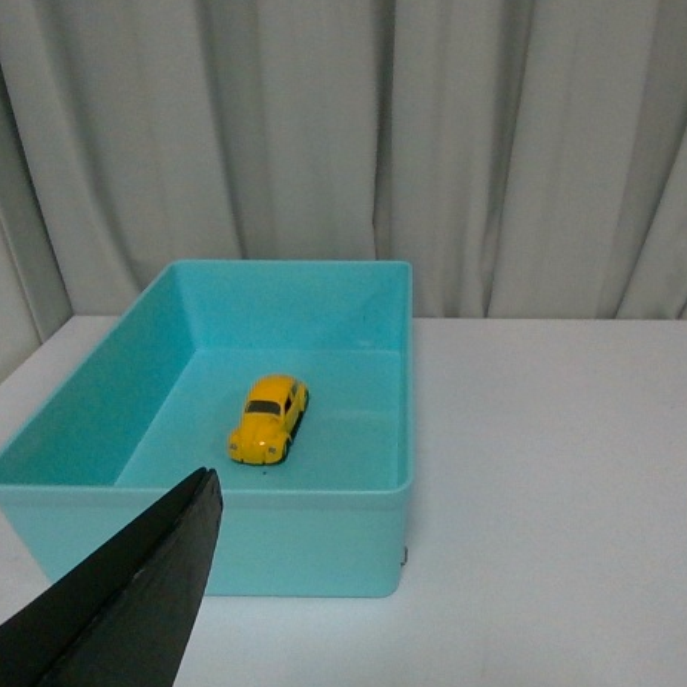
Tip to tip, the toy at [276, 399] measures about 7.8 cm.
The photo places the toy at [276, 399] at a depth of 46.8 cm.
The estimated width of the toy at [276, 399] is 4.4 cm.
